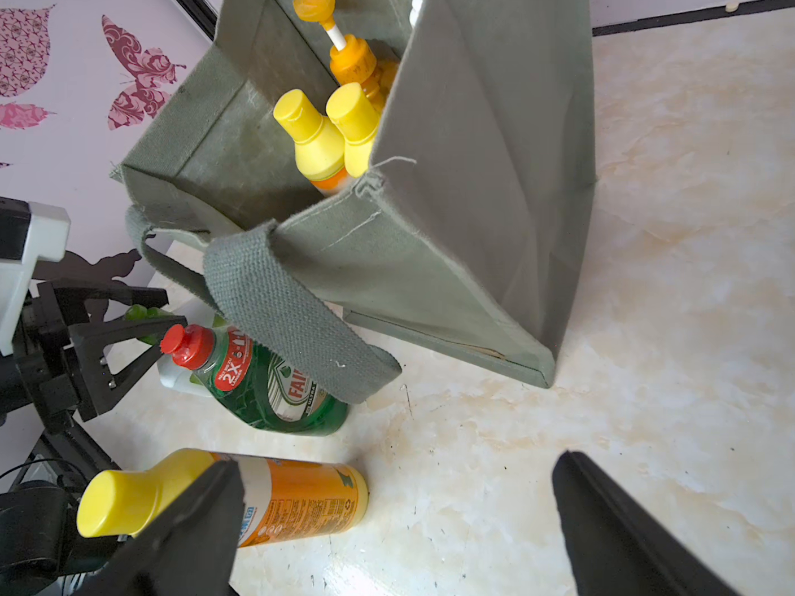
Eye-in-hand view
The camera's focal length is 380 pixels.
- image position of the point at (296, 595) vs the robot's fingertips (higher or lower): lower
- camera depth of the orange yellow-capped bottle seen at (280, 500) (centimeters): 26.8
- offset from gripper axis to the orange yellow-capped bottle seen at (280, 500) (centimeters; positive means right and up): -8.5, -17.2
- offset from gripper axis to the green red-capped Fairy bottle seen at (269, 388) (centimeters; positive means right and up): -11.7, -15.3
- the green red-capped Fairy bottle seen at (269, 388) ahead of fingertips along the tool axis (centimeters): 18.9
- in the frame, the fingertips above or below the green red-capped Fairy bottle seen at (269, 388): below
